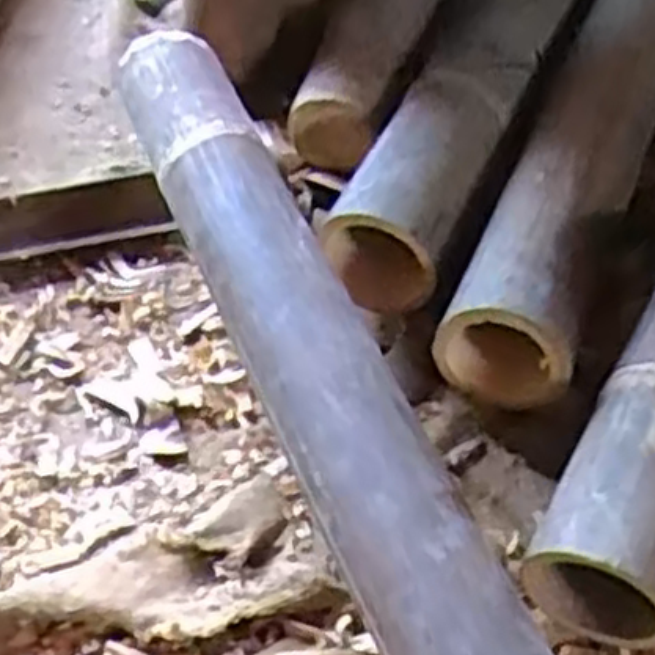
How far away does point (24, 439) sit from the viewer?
63.6 cm

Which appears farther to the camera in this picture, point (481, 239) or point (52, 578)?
point (481, 239)

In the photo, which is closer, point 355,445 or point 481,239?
point 355,445

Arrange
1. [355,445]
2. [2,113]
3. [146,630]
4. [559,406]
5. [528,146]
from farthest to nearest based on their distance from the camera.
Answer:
[2,113] → [528,146] → [559,406] → [146,630] → [355,445]

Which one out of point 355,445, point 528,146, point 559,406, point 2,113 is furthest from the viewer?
point 2,113

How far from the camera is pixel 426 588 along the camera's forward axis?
1.467ft

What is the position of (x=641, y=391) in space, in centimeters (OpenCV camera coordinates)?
(16.4, 3.4, 56.9)

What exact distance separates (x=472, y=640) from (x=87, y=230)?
1.349 ft

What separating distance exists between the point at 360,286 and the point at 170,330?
0.12 m

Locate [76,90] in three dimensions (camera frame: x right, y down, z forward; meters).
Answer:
(-0.189, -0.178, 0.827)

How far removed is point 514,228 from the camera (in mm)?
637

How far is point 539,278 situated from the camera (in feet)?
1.97

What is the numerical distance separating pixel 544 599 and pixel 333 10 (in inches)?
18.31

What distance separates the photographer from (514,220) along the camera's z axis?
2.107 ft

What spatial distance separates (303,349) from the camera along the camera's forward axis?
52.7 cm

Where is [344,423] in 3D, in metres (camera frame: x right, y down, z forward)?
(0.008, 0.043, 0.494)

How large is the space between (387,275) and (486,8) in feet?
0.79

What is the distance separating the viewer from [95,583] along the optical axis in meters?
0.56

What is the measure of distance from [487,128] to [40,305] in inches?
12.18

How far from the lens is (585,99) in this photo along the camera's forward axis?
28.77 inches

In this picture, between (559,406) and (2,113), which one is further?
(2,113)

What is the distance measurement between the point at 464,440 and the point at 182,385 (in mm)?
171

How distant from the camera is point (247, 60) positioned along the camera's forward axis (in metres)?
0.82
